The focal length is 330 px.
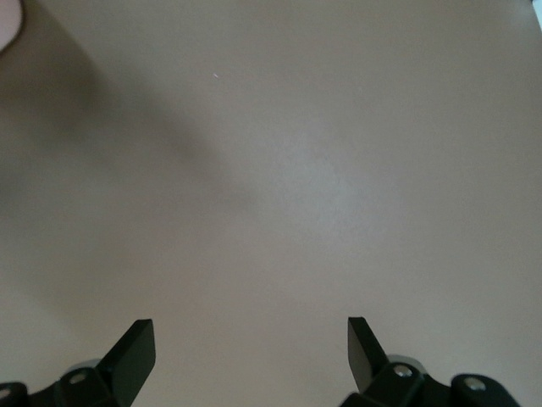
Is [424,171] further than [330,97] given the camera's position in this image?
Yes

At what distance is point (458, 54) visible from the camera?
0.411m

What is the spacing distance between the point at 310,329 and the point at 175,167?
29.5cm

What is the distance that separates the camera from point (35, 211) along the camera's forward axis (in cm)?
39.6

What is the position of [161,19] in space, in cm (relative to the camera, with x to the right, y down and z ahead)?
(-12.6, -20.9, 36.6)

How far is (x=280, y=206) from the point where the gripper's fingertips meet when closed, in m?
0.273

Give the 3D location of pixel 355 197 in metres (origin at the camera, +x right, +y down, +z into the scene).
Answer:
(0.110, -0.010, 0.438)

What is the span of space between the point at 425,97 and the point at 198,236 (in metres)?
0.343

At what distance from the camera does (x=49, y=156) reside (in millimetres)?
384

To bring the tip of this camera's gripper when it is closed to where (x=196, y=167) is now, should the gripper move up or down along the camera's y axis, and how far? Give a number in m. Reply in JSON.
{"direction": "up", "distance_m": 0.106}

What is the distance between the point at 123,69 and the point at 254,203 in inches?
8.63

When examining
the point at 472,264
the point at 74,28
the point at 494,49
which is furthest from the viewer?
the point at 472,264

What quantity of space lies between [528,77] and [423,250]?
0.266 m

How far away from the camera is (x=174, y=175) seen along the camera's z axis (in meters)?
0.405

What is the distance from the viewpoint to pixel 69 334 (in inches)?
17.14

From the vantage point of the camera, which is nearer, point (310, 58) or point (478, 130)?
point (310, 58)

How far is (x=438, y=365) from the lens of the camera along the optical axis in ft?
1.694

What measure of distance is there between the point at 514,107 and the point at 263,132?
339 millimetres

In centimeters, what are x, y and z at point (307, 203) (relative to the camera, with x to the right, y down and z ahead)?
(4.6, -0.2, 43.3)

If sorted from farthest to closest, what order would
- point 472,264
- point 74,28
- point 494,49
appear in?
point 472,264 → point 494,49 → point 74,28

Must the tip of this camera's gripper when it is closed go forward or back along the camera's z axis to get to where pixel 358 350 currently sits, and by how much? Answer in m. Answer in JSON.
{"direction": "back", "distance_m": 0.036}

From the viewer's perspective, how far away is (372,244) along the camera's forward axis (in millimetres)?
456

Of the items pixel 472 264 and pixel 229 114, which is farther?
pixel 472 264

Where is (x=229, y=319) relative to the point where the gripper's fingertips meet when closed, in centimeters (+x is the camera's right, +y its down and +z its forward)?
(-4.9, 10.0, 29.3)

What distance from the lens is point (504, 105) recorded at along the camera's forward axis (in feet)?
1.422

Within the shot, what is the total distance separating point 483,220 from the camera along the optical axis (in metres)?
0.468

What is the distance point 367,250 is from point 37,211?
427mm
